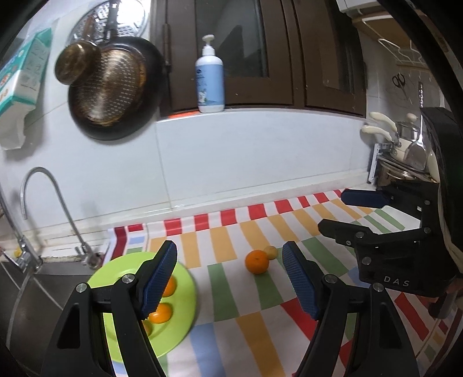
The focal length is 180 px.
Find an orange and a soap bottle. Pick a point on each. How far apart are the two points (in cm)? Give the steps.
Orange: at (256, 262), depth ≈ 26.9 cm
Soap bottle: at (209, 65), depth ≈ 29.5 cm
Difference across the image ≈ 38.6 cm
Depth difference = 29.5 − 26.9 = 2.6 cm
Distance = √(difference across the image² + depth difference²) = √(38.6² + 2.6²) = 38.7 cm
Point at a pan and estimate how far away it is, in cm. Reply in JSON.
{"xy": [123, 93], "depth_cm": 23.8}
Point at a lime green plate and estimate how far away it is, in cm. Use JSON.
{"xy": [166, 335], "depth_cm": 17.1}
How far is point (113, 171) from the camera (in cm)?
33.4
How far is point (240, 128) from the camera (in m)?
0.372
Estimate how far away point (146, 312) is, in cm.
6.2
